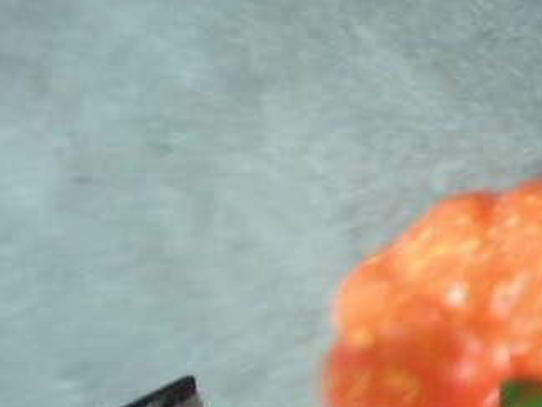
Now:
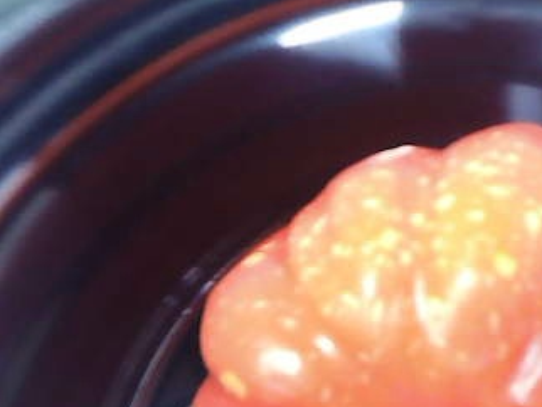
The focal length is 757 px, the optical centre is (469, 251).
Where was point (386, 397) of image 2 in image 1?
moved
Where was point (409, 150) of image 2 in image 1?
moved
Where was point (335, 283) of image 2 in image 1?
moved
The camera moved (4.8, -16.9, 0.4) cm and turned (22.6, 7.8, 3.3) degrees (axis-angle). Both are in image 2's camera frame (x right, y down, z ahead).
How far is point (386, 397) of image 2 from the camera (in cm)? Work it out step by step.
Same point in image 1: it moved, so can't triangulate
Depth ≈ 9.0 cm
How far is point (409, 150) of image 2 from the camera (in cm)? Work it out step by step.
Same point in image 1: it moved, so can't triangulate
Depth ≈ 10.9 cm
